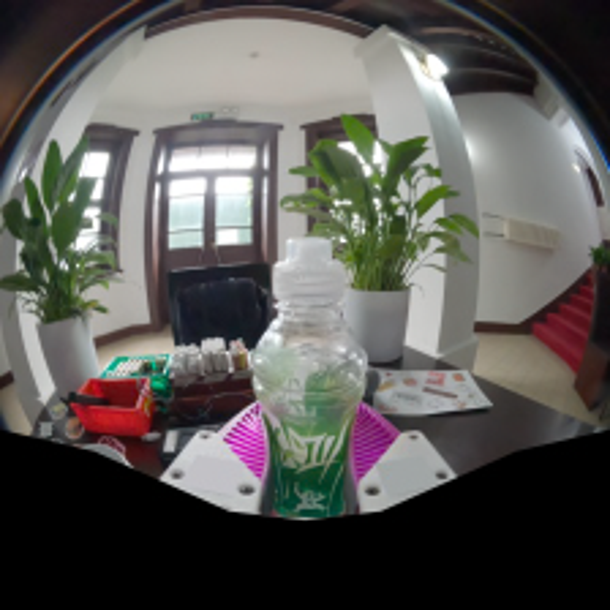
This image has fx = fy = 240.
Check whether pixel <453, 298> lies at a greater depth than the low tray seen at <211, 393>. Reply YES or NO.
YES
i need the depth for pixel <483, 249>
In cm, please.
approximately 228.8 cm
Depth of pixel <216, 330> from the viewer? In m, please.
approximately 0.821 m
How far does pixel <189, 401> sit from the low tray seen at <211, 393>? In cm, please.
approximately 4.0 cm
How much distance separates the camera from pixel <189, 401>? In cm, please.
approximately 29.7 cm
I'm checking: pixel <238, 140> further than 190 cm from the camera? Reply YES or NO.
YES
